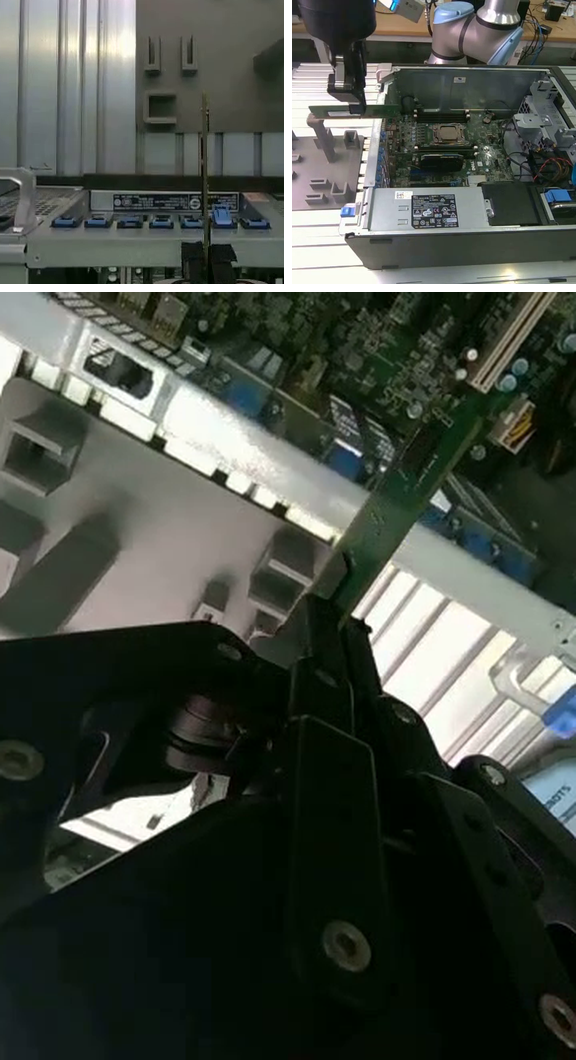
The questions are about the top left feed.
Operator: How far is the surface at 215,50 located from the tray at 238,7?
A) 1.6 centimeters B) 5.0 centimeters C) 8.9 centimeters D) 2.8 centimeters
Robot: B)
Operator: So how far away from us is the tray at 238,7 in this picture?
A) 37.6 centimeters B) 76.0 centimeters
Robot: A)
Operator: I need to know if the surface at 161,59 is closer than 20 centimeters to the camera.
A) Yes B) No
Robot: B)
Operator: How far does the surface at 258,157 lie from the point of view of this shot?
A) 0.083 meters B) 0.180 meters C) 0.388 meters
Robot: C)
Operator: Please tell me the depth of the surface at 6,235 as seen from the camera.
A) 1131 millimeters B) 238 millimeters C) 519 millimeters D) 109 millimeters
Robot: B)
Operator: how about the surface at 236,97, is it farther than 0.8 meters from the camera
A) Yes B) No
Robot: B)
